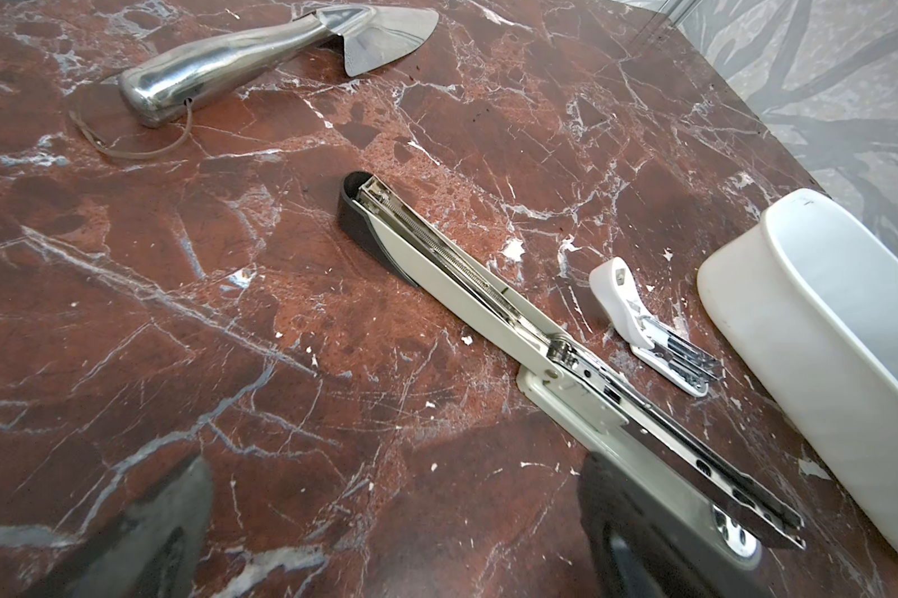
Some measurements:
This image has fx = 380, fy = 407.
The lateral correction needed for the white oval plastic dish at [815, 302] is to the right.
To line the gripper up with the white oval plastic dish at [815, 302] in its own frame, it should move 0.255 m to the right and 0.035 m down.
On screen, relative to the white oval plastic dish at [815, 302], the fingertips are lower.
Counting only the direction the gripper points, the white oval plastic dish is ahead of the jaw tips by 0.126 m.
